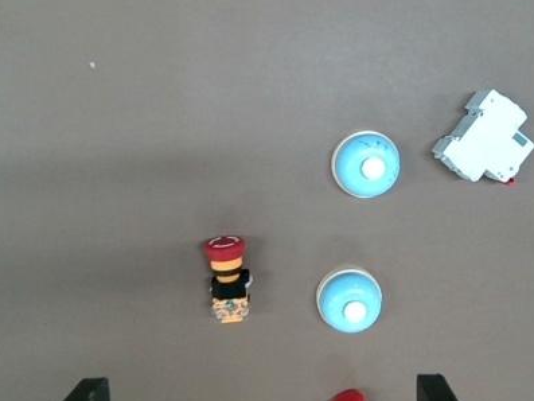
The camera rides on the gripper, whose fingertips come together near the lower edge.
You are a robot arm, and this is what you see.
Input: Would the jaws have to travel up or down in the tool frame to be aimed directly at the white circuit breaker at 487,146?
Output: Up
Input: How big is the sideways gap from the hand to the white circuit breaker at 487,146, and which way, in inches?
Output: Right by 7.4 in
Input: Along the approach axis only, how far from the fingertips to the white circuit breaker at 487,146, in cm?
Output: Roughly 31.9 cm
